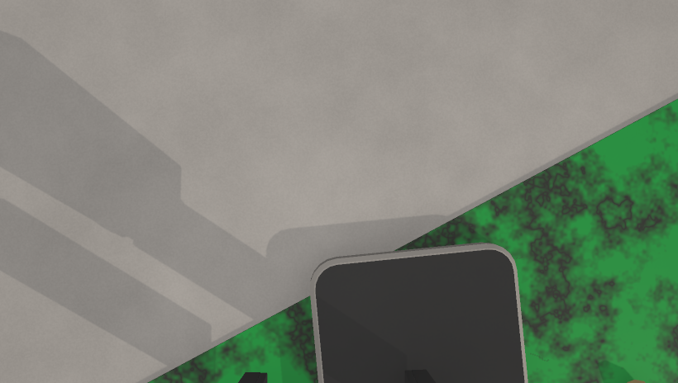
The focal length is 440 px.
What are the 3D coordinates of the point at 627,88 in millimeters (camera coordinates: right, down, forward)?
(112, -40, 171)

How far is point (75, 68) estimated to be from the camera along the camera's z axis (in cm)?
16.1

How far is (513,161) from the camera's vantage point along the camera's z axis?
0.168m

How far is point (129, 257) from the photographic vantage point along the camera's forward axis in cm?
16.1

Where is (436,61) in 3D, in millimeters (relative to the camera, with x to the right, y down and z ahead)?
(37, -50, 168)

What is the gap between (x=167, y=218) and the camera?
0.531 feet

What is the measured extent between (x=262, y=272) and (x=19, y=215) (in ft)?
0.297

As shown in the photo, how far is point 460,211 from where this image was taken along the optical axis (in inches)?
6.57

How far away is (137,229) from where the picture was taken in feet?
0.529

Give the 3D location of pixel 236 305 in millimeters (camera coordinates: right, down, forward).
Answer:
(-38, 43, 162)

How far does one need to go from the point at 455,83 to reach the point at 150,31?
0.116 meters

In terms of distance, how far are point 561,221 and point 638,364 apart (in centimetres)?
6.3

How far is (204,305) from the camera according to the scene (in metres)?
0.162

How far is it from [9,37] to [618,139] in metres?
0.232

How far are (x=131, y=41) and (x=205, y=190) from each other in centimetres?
6.1

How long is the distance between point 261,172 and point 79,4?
0.091 meters

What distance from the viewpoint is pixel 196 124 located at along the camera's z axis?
0.535 feet

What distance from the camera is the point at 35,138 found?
160 mm
